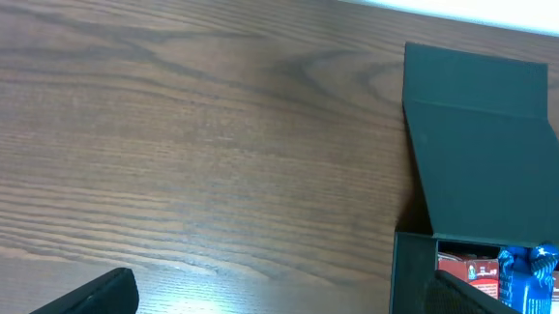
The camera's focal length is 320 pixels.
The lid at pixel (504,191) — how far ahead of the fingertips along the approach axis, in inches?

8.8 in.

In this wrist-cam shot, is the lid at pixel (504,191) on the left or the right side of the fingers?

Right.

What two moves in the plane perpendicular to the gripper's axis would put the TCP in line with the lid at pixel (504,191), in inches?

Right 9.6 in, down 3.7 in.

